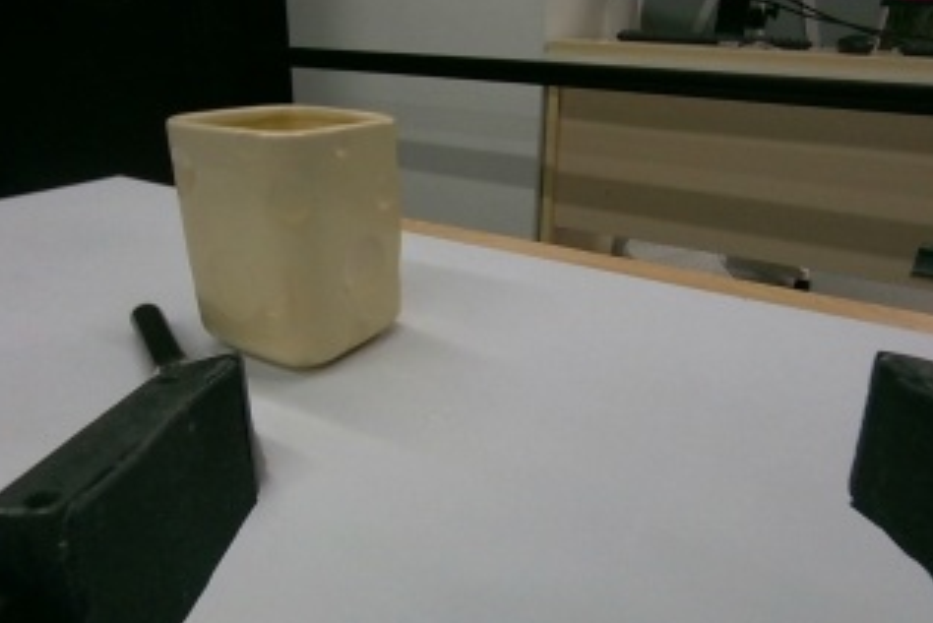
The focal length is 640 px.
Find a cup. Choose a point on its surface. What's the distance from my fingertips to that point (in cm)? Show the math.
Where the fingertips would meet: at (548, 373), depth ≈ 11.2 cm
Cup: at (287, 231), depth ≈ 26.5 cm
Forward = object depth - fingertip depth = 26.5 - 11.2 = 15.3 cm
Right of the fingertips ≈ -9.6 cm
Down from the fingertips ≈ -5.0 cm
Distance = √(forward² + right² + down²) = √(15.3² + (-9.6)² + (-5.0)²) = 18.7 cm
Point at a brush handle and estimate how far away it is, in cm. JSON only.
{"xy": [152, 335], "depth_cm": 30.5}
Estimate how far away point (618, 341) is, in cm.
34.4
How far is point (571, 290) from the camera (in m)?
0.409
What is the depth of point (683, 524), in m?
0.218
